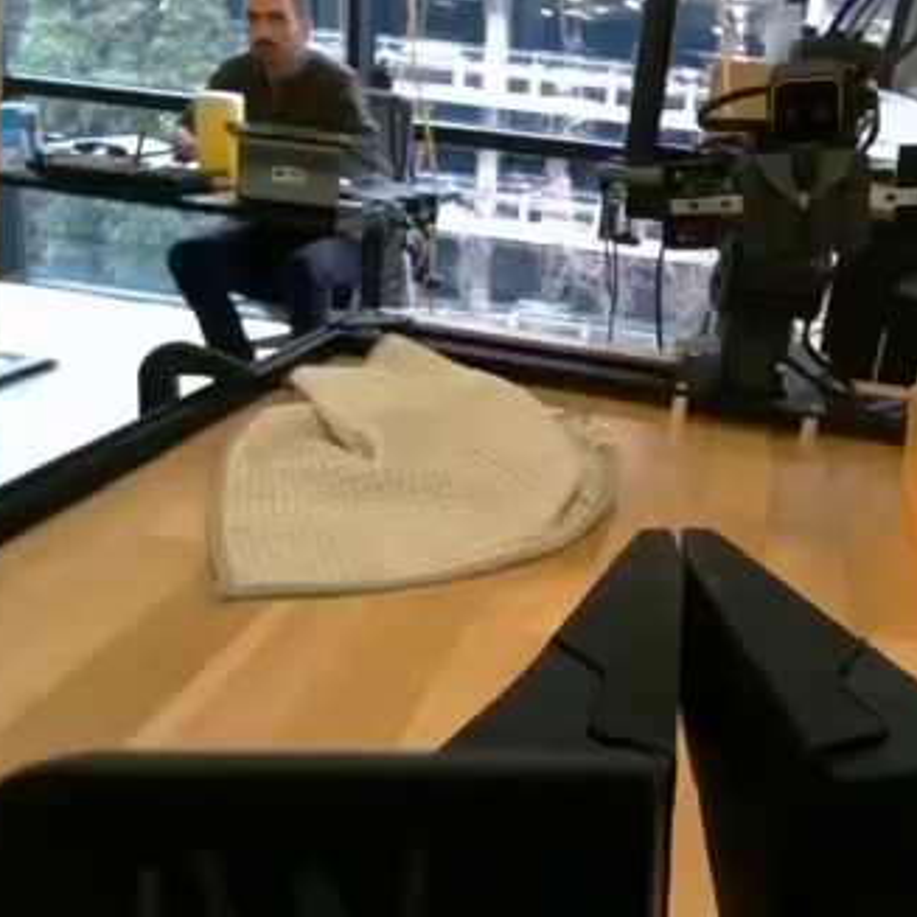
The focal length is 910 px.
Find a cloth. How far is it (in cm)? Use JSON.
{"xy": [408, 480], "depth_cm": 54.3}
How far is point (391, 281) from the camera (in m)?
2.555
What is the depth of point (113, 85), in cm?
373.9
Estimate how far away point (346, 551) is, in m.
0.474
